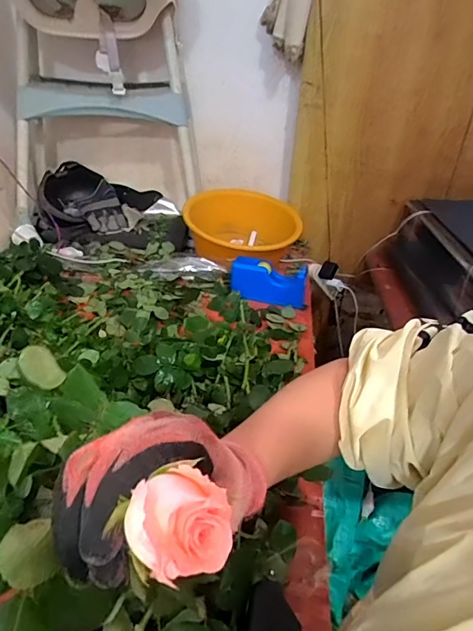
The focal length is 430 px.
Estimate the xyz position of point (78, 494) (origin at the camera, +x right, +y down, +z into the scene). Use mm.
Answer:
(-80, 90, 219)

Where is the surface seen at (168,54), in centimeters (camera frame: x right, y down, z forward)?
(-20.1, -76.9, 128.1)

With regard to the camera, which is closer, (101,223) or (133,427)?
(133,427)

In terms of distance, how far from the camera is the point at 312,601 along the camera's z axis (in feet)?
1.79

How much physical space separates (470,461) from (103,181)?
161.0 centimetres

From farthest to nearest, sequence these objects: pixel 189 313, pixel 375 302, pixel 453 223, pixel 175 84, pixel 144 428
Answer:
pixel 375 302 → pixel 453 223 → pixel 175 84 → pixel 189 313 → pixel 144 428

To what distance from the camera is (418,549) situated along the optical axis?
29.0 cm

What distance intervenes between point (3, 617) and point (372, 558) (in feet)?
4.82

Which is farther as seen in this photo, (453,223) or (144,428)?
(453,223)

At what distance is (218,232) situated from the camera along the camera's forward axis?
5.075 ft

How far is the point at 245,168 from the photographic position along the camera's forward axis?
164.9 cm

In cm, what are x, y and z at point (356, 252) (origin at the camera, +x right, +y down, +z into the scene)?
(45.2, -23.6, 163.9)

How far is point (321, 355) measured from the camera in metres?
1.75

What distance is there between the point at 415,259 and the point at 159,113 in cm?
98.9

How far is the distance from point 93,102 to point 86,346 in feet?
2.63

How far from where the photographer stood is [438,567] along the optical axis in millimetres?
266

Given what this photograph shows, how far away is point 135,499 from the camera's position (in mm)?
161

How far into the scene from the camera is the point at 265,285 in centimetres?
120.5

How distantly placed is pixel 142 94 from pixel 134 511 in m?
1.40

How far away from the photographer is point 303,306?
1.21m

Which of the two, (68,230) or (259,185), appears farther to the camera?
(259,185)

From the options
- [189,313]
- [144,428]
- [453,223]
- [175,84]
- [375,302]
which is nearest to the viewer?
[144,428]

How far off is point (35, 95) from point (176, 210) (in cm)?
58.6
